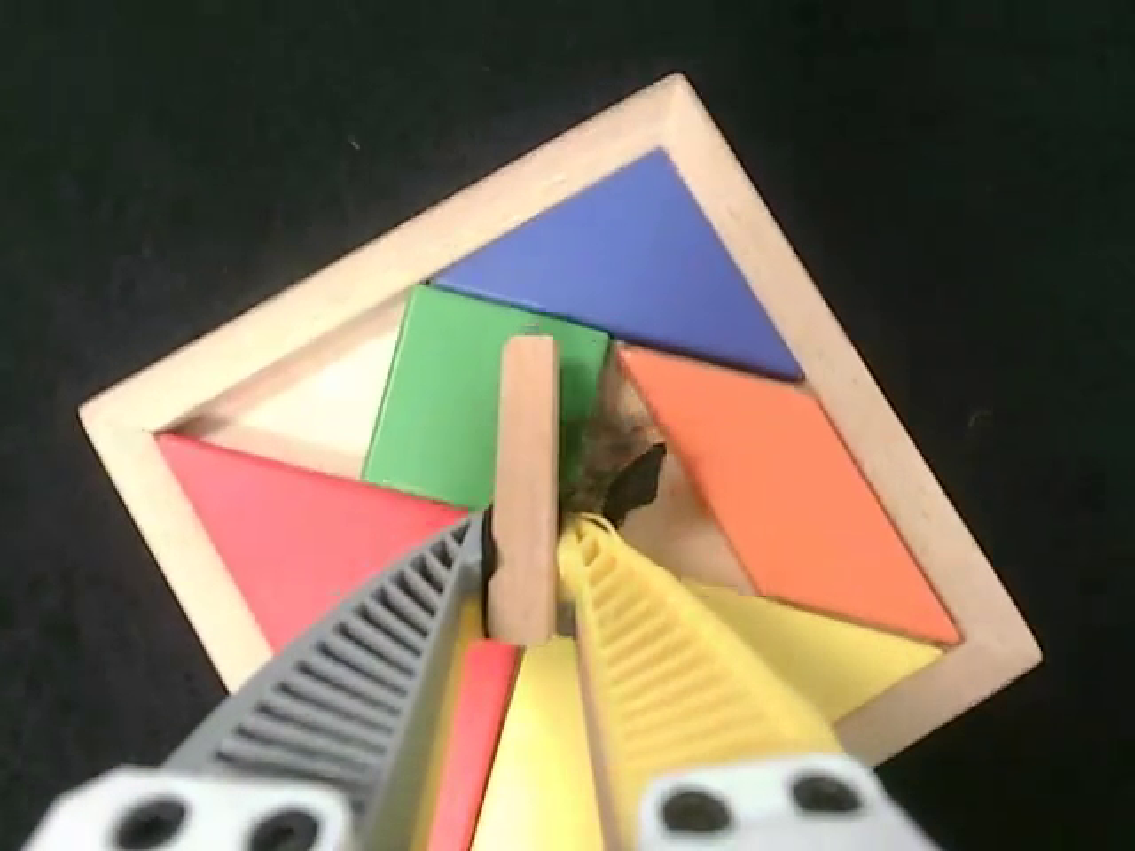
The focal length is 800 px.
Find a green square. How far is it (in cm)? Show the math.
Location: (453, 399)
Edges: (460, 505), (513, 306)
Span in pixels = sqrt((513 - 460)^2 + (505 - 306)^2) = 206 px
Actual span: about 3.5 cm
Distance from the camera = focal length * actual span / span in pixels = 800 * 3.5 / 206 = 13.6 cm
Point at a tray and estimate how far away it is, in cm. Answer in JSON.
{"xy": [834, 355], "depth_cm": 14.2}
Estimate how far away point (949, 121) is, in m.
0.149
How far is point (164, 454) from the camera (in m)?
0.137
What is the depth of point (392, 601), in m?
0.105
